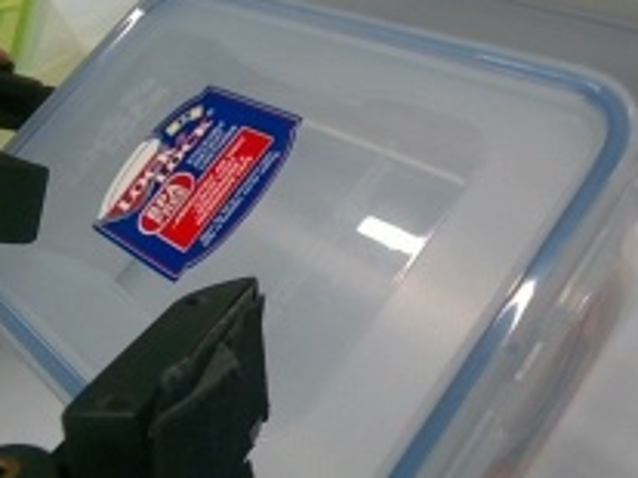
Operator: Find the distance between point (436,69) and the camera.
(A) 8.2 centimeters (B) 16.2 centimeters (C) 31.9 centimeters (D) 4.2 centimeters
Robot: B
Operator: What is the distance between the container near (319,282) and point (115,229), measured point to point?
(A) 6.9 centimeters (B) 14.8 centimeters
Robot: A
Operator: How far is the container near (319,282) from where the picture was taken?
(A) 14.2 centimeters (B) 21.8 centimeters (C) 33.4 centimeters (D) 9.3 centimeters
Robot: A
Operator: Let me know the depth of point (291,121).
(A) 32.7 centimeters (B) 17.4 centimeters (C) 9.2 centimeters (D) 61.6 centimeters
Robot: B
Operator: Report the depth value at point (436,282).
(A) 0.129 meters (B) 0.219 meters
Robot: A
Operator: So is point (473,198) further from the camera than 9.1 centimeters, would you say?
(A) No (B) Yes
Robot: B
